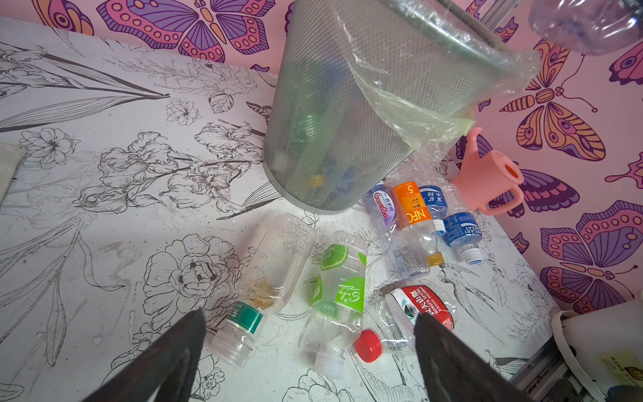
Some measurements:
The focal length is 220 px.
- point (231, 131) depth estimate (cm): 42
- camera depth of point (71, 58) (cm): 37
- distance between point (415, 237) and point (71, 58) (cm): 65
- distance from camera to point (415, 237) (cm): 40
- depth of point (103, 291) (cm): 24
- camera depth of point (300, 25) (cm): 24
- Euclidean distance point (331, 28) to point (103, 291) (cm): 33
